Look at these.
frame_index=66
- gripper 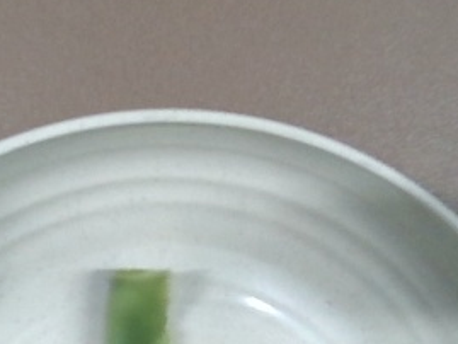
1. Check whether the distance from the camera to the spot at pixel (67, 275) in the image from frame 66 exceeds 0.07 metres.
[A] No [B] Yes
[B]
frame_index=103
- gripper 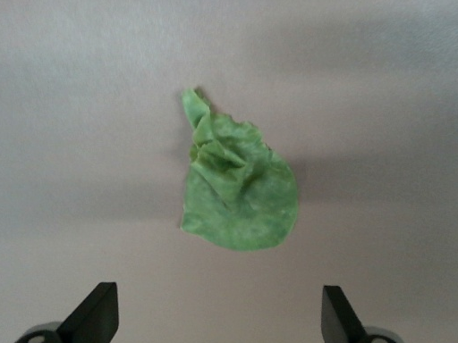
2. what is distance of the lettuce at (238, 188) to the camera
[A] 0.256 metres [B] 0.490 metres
[A]
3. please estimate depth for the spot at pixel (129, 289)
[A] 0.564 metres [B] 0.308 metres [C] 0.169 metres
[B]
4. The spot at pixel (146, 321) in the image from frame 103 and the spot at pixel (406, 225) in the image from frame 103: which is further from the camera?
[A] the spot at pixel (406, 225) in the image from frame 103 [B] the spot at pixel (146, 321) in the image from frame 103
[B]
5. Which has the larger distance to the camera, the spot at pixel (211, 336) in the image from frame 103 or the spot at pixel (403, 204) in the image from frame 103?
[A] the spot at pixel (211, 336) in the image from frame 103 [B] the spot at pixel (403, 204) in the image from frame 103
[A]
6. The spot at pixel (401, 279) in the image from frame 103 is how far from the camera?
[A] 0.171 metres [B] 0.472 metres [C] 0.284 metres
[C]
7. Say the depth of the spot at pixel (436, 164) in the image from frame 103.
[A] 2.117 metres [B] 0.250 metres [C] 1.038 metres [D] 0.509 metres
[B]
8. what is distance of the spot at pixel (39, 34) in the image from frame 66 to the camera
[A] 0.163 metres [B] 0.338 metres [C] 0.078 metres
[A]
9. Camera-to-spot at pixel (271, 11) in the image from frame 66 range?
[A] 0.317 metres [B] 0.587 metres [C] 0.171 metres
[C]
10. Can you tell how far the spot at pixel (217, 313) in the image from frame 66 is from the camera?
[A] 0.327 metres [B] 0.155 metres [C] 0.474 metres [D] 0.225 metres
[B]
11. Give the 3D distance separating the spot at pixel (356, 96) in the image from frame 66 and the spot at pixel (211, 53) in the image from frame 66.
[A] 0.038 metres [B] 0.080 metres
[A]
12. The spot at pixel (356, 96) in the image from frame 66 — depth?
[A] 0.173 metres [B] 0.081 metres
[A]
